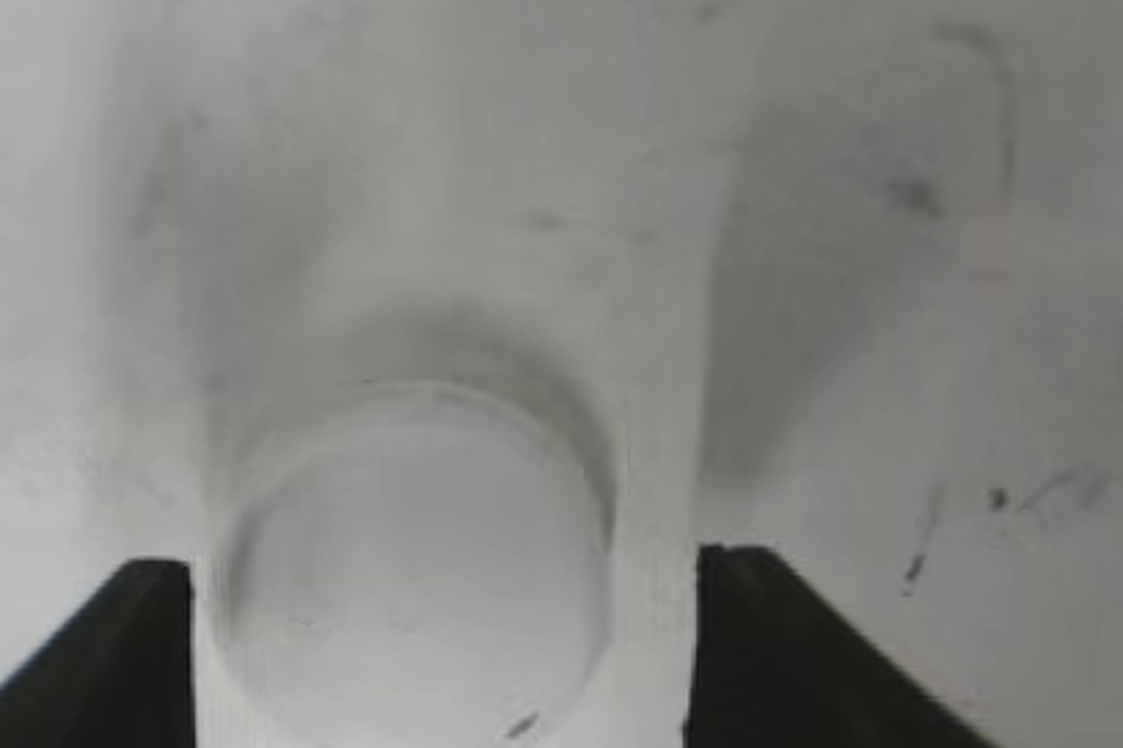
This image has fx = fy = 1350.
- From this photo, how wide is the cap located at (411, 573)? Reply in plain English.
- Edge to edge, the cap located at (411, 573) spans 0.039 meters.
